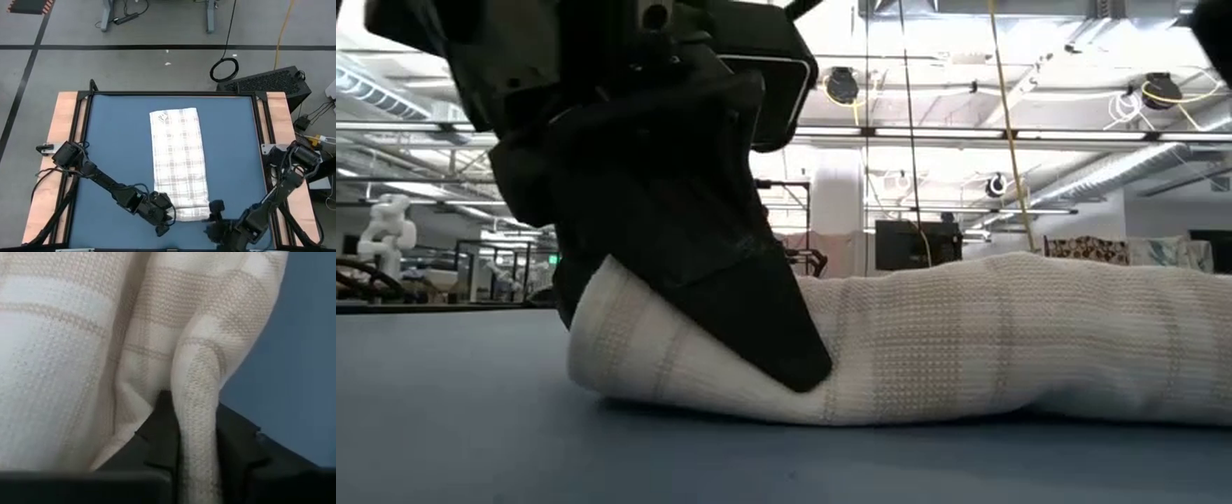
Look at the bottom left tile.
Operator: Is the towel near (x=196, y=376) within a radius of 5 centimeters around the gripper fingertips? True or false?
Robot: True
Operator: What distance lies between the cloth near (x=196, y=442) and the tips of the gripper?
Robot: 3.4 centimeters
